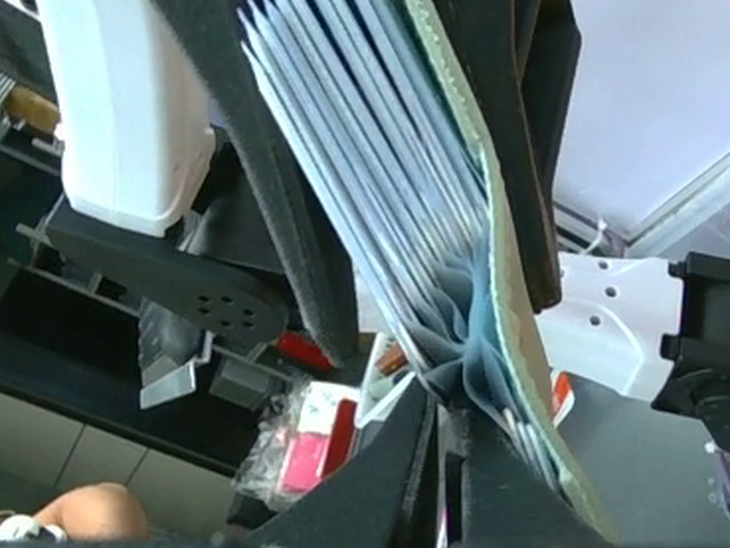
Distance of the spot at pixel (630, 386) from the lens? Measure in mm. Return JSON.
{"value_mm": 428}
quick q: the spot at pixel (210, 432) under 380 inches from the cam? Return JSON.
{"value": true}
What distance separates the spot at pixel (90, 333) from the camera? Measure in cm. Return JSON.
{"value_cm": 453.4}
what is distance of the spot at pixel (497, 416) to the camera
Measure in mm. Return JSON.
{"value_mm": 118}
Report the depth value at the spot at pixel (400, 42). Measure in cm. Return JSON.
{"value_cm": 12.2}
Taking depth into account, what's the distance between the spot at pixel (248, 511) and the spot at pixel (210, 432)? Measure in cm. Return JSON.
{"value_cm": 45.7}
